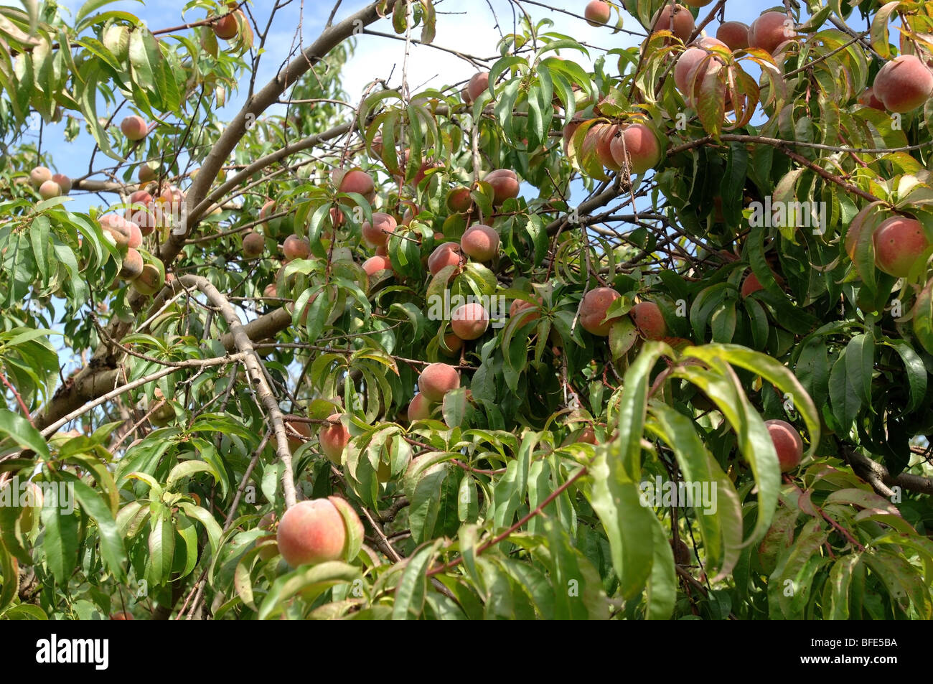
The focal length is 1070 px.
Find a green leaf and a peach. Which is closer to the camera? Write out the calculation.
Green leaf: pixel (414, 583), depth ≈ 82.9 cm
Peach: pixel (311, 533), depth ≈ 97.1 cm
Depths: 82.9 < 97.1
Closer to the camera: green leaf
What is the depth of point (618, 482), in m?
0.805
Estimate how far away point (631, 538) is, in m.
0.791
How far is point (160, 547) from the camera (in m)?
1.141
